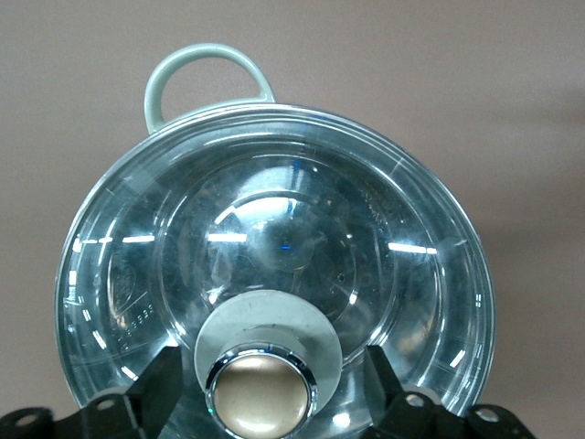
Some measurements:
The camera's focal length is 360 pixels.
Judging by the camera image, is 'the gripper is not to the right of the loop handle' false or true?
false
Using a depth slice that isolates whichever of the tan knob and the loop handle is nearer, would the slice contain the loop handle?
no
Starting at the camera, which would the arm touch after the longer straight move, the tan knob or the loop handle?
the loop handle
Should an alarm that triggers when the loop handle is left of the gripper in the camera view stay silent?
no
